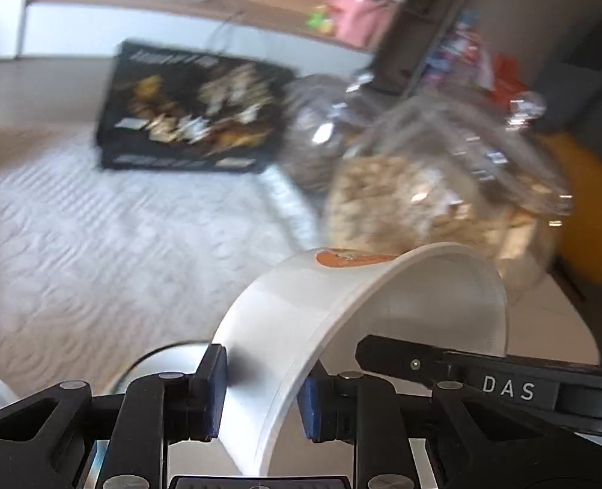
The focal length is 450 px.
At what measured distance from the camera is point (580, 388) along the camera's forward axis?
0.458ft

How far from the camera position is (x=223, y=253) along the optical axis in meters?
0.494

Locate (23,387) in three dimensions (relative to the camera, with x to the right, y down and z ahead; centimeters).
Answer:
(-21.8, 11.4, 29.5)

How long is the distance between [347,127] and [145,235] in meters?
0.300

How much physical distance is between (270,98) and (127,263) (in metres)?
0.287

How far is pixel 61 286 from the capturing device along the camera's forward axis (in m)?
0.376

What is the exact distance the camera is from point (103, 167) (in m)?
0.503

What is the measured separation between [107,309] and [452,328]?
0.307 m

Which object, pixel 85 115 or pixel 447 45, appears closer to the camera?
pixel 85 115

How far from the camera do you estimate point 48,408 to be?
7.8 centimetres

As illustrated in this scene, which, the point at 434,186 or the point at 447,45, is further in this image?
the point at 447,45

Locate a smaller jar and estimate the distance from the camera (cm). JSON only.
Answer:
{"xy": [316, 139], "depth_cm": 60.2}

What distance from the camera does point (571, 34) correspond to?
1.080 metres

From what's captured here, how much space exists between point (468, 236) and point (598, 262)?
130.3 cm

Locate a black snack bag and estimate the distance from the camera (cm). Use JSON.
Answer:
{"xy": [190, 115], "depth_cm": 52.2}

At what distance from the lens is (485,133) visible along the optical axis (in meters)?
0.407

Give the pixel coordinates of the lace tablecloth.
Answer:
(113, 259)

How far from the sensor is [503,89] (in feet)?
10.472

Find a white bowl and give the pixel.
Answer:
[377,307]

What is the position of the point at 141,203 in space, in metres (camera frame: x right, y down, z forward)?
(-0.184, -0.048, 0.497)

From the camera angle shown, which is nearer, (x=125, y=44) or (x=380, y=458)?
(x=380, y=458)
